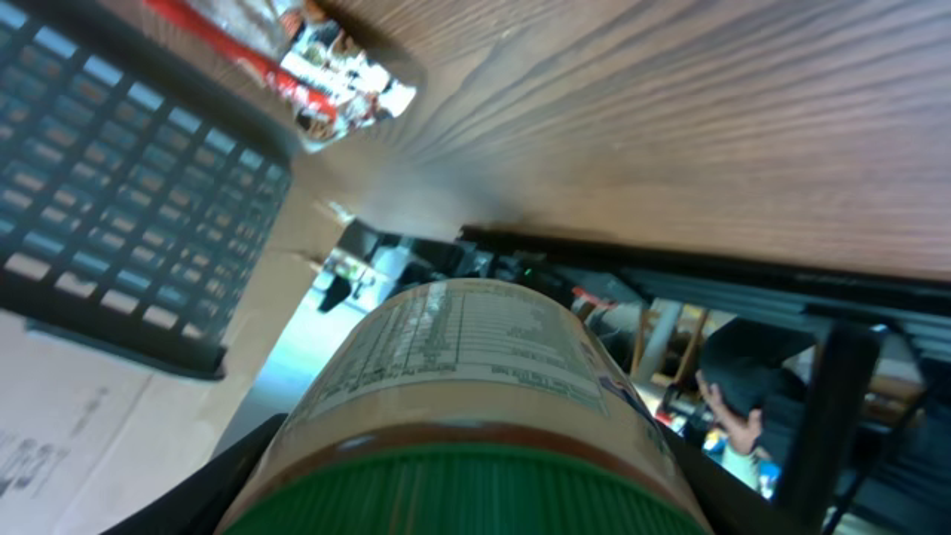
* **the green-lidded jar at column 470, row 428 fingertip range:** 3.7 cm
